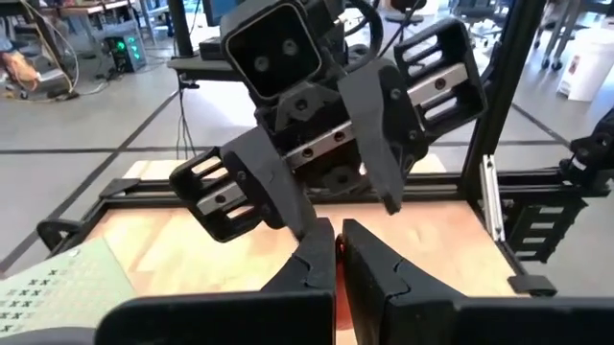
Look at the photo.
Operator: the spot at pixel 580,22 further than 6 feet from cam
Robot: Yes.
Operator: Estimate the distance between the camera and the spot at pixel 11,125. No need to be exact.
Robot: 10 feet.
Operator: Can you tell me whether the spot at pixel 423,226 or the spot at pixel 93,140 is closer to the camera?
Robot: The spot at pixel 423,226.
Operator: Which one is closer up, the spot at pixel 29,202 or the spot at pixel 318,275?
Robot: The spot at pixel 318,275.
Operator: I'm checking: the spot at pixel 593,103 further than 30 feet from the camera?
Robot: No.
